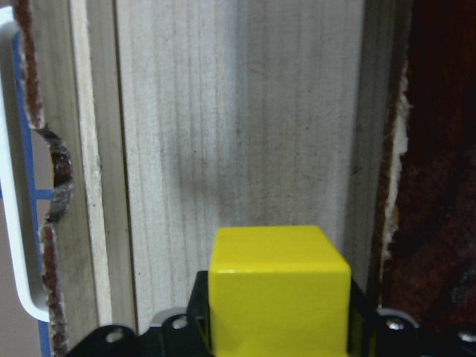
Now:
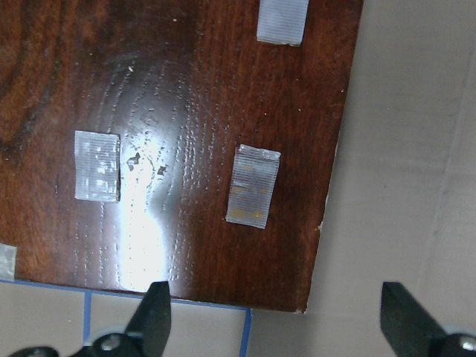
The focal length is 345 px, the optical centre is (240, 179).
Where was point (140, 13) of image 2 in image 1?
out of view
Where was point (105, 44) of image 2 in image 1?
out of view
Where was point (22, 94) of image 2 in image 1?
[452, 242]
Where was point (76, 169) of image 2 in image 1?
out of view
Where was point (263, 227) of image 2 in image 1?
out of view
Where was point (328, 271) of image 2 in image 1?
out of view
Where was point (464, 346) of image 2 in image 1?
on the gripper
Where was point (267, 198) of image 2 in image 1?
out of view
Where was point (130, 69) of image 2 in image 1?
out of view
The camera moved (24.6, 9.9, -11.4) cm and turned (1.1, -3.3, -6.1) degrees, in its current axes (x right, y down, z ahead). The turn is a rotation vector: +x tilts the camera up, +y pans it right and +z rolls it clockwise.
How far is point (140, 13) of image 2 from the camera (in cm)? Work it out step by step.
In image 1: out of view, so can't triangulate
Depth by eye ~ 23.6 cm
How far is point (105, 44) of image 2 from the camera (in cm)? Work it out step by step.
In image 1: out of view, so can't triangulate
Depth by eye ~ 24.0 cm
